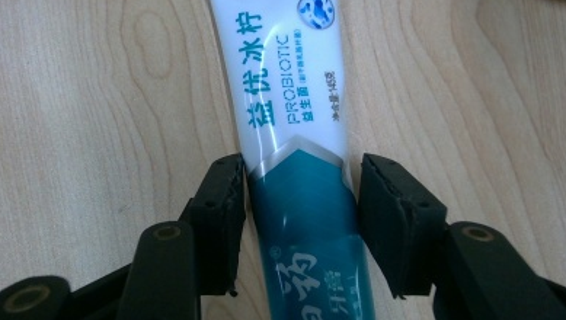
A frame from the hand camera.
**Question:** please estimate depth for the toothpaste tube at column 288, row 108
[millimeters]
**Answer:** approximately 81mm

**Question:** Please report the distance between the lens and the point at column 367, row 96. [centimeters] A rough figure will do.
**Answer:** approximately 12cm

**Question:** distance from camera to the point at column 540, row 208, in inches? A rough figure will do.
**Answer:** approximately 5in

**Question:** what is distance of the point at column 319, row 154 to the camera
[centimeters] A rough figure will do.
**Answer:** approximately 8cm

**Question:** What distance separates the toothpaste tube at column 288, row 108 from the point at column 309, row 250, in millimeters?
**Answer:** approximately 36mm

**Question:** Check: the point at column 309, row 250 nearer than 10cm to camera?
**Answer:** yes

